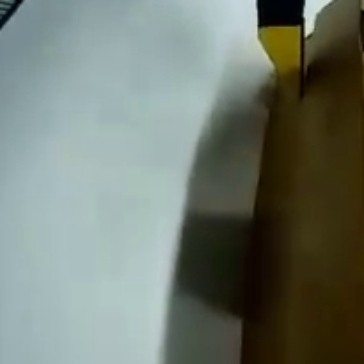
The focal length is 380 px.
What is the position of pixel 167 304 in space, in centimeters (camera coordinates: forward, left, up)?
(16.5, 0.8, -5.4)

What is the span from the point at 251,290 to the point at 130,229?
0.064 meters

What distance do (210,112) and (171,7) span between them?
88 millimetres

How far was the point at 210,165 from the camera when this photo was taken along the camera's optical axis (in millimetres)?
205

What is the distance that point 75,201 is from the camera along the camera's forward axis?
170 mm

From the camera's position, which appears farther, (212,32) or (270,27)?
(212,32)

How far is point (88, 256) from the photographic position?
16.2 centimetres

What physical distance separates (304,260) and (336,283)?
2.2 centimetres

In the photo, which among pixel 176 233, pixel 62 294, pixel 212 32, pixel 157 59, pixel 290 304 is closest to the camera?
pixel 290 304

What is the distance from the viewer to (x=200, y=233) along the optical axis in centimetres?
18.6

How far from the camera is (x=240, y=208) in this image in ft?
0.658

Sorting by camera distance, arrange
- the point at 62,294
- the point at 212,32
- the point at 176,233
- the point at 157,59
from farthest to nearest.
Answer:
the point at 212,32 → the point at 157,59 → the point at 176,233 → the point at 62,294

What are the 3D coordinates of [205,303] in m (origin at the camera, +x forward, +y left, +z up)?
(0.171, -0.009, -0.056)

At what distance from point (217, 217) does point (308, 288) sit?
7.9 centimetres

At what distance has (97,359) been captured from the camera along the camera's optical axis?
0.144 m

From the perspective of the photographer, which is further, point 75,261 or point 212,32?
point 212,32

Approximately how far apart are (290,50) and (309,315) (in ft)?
0.401

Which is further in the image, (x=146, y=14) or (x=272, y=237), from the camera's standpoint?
(x=146, y=14)

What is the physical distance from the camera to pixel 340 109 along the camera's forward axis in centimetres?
14.5

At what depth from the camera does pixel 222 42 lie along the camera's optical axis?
248 millimetres

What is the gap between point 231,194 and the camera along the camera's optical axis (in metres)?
0.202

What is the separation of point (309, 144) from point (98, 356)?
0.128m

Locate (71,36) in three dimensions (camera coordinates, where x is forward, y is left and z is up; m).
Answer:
(0.204, 0.072, 0.084)
